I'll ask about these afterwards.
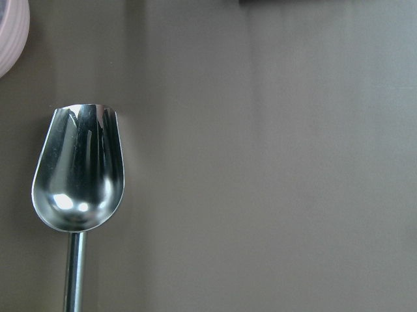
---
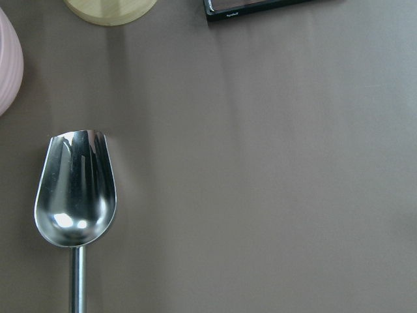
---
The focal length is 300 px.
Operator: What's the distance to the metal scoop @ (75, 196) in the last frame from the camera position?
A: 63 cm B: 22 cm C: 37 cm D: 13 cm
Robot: C: 37 cm
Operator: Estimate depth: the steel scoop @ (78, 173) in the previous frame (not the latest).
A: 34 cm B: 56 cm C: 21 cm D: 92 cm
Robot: A: 34 cm
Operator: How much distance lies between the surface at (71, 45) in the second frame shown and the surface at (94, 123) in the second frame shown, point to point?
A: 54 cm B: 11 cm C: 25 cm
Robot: B: 11 cm
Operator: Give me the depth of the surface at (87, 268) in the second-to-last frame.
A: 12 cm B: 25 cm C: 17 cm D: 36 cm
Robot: D: 36 cm
